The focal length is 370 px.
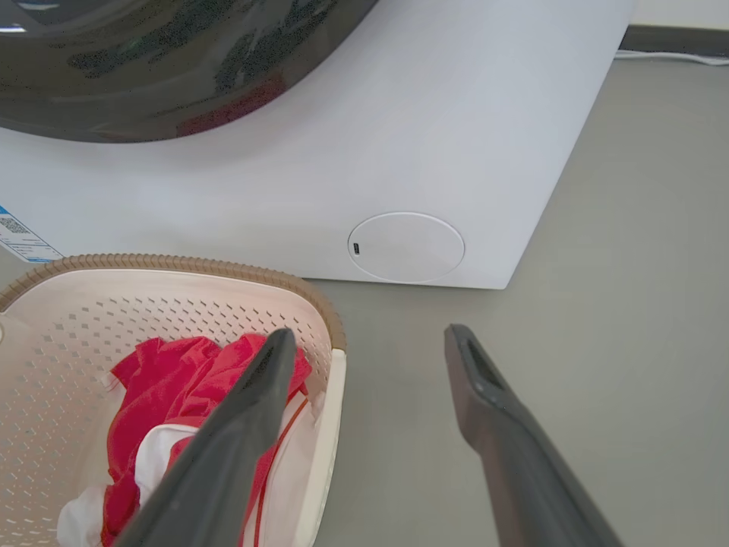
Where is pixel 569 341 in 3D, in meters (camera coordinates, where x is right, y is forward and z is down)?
(0.217, 0.389, 0.072)

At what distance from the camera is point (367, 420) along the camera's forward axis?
0.350m

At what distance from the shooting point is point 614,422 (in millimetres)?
337

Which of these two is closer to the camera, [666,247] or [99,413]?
[99,413]

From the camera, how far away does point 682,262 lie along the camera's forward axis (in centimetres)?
42.9

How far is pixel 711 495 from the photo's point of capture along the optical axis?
0.951ft

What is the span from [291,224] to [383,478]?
23.8 cm

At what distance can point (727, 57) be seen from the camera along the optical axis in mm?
658

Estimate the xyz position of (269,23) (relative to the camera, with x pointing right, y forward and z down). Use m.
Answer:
(-0.046, 0.192, -0.122)

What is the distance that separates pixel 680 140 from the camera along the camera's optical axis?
1.782 feet

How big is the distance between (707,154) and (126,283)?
2.394ft

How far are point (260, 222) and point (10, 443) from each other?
0.823 ft

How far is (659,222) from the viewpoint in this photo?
0.463 meters

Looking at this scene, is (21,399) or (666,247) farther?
(666,247)

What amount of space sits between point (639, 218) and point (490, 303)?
23.1 cm

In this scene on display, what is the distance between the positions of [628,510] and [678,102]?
0.616m

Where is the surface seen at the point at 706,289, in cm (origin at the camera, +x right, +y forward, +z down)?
(38.2, 40.7, 1.7)

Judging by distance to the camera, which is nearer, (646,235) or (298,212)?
(298,212)

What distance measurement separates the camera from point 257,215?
12.91 inches

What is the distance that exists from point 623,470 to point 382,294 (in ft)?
0.936

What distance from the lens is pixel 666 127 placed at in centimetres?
56.0
